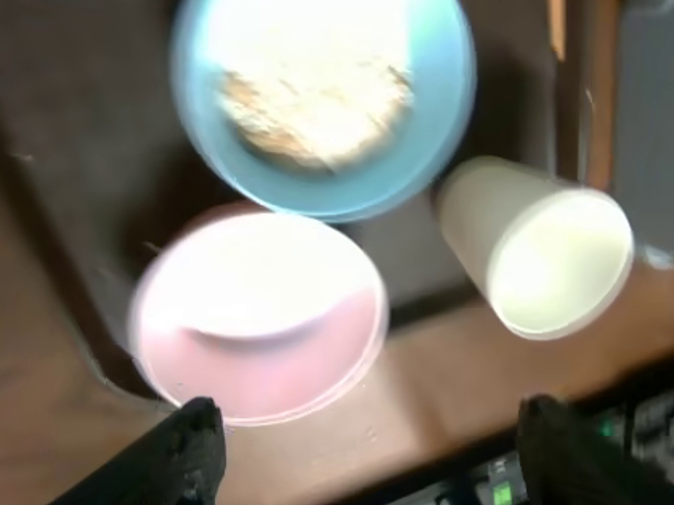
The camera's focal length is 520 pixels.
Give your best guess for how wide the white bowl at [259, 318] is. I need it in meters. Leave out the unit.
0.120
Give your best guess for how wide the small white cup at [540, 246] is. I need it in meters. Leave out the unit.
0.070
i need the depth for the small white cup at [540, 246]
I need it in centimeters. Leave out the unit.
27.3
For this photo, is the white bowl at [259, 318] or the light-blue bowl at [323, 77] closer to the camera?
light-blue bowl
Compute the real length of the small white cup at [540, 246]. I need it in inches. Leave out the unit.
4.1
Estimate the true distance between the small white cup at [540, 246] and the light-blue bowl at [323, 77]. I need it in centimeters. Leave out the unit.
13.9
